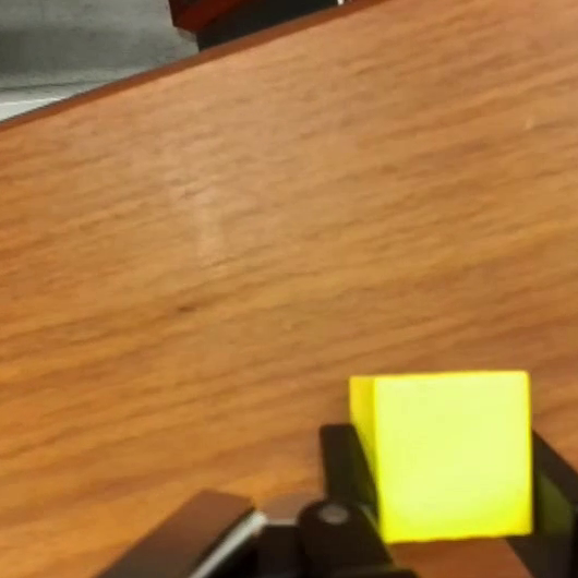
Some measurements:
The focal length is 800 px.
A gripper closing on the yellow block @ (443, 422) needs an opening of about 3.1 cm.
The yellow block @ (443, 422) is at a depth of 15.1 cm.
